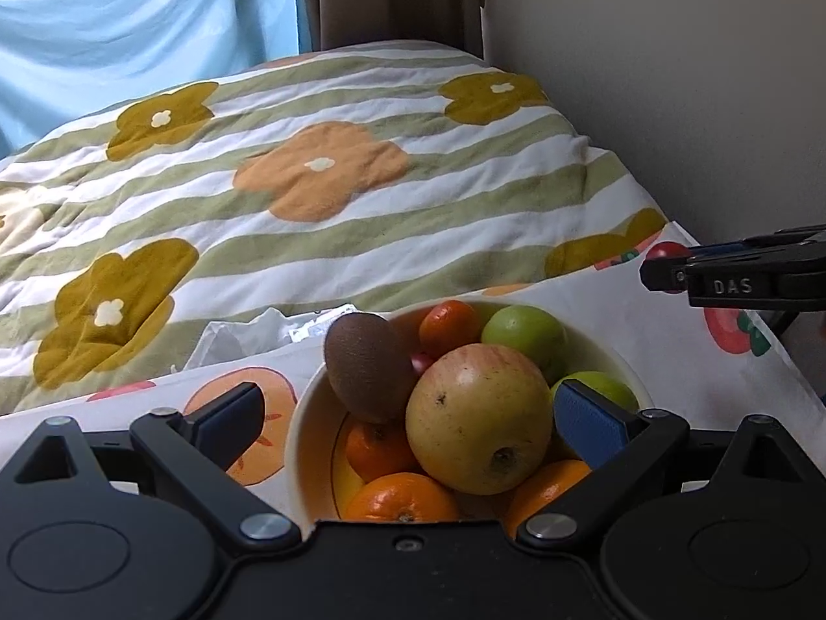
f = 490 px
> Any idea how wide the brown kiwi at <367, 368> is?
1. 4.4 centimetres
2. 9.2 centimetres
1
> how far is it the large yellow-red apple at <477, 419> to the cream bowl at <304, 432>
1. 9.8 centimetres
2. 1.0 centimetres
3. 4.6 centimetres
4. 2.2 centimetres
1
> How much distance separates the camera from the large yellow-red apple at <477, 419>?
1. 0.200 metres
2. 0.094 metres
1
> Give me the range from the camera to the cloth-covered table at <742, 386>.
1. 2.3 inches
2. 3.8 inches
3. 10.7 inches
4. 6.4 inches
3
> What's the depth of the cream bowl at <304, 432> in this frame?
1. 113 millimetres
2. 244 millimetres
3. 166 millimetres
2
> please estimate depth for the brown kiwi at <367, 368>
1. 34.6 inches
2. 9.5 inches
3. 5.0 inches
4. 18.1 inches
2
